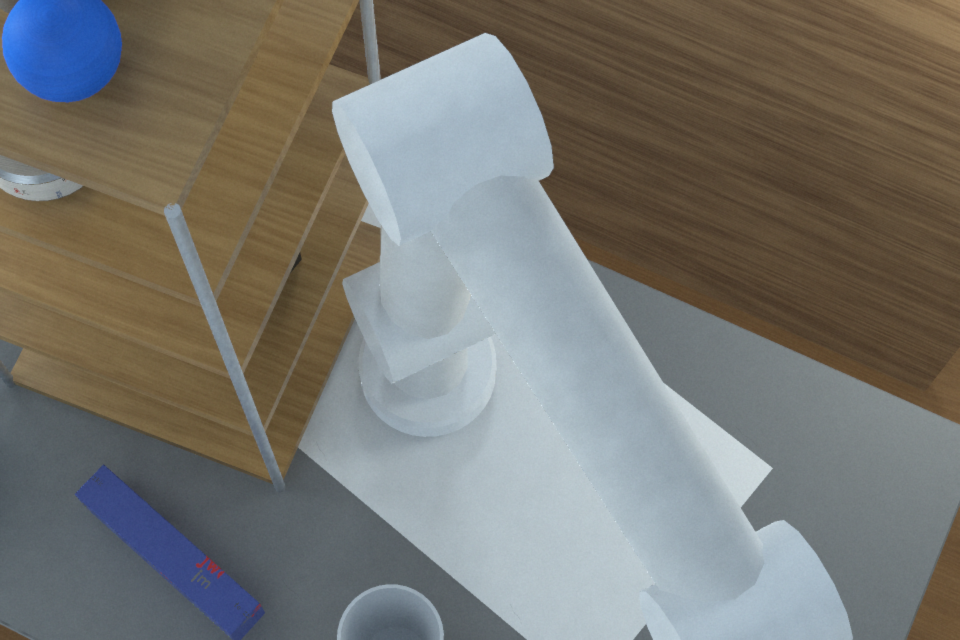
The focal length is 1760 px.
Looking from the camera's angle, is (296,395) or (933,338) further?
(933,338)

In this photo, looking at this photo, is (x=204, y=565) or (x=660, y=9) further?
(x=660, y=9)

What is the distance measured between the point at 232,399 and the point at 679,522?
0.482m

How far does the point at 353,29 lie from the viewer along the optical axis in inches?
87.54

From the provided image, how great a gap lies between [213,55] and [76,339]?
0.483 m

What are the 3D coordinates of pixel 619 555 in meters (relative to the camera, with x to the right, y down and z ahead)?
(0.124, 0.209, 1.567)

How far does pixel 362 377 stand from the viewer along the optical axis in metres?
1.589

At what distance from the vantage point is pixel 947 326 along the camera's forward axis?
7.222ft

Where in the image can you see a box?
(170, 553)

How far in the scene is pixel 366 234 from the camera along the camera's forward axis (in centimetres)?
165.9

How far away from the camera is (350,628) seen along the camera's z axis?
4.813 ft

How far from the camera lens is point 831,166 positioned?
6.493 feet

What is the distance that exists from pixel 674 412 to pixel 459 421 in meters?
0.500

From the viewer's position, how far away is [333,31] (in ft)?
4.010

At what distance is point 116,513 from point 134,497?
0.067 feet

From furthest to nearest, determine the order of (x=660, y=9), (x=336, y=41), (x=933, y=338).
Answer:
(x=933, y=338) > (x=660, y=9) > (x=336, y=41)

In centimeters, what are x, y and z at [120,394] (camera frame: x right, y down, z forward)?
(-32.7, 6.8, 160.3)

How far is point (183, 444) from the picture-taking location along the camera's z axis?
5.205 ft
